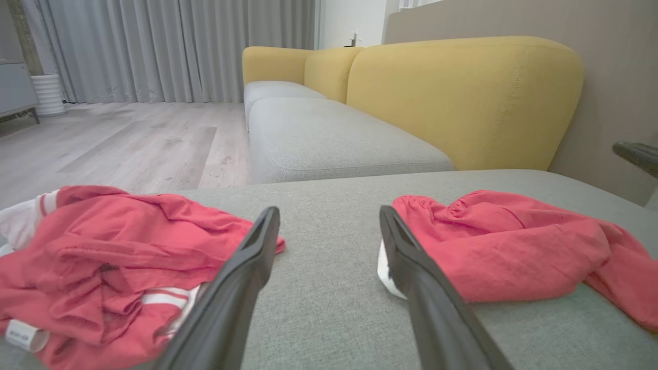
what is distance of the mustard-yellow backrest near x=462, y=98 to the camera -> 29.7 inches
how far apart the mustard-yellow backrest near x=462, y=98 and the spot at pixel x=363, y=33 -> 62.2 inches
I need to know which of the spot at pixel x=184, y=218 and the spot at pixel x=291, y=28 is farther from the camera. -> the spot at pixel x=291, y=28
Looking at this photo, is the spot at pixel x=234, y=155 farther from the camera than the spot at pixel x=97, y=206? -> yep
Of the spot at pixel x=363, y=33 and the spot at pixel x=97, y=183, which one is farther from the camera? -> the spot at pixel x=363, y=33
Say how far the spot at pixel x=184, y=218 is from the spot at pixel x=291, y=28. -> 143.2 inches
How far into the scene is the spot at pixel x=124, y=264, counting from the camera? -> 7.3 inches
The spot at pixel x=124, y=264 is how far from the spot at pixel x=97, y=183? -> 53.1 inches
